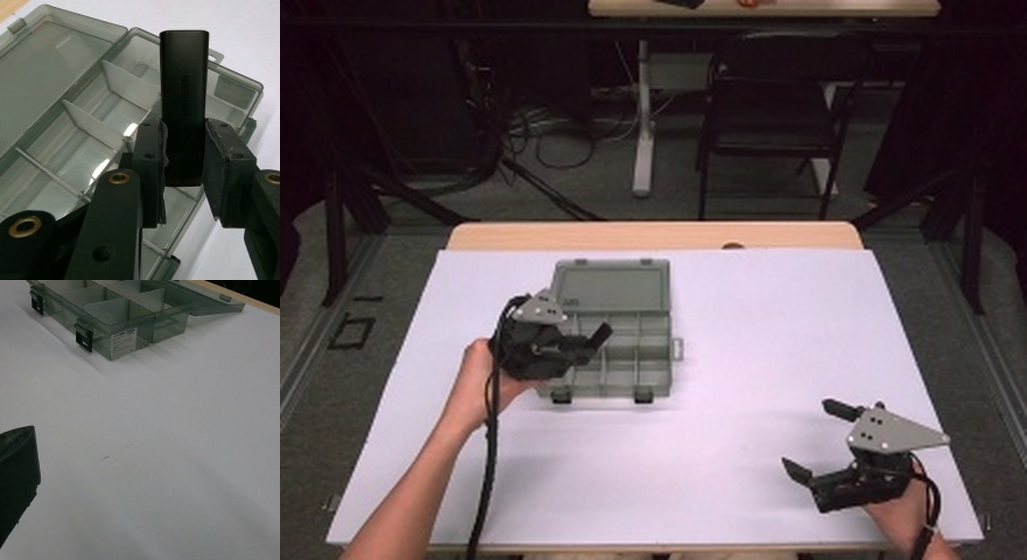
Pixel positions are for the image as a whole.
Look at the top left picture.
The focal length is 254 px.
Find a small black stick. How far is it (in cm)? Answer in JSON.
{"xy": [184, 92], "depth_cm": 9.9}
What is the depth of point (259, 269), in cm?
6.9
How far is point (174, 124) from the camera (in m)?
0.104
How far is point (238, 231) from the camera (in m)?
0.186
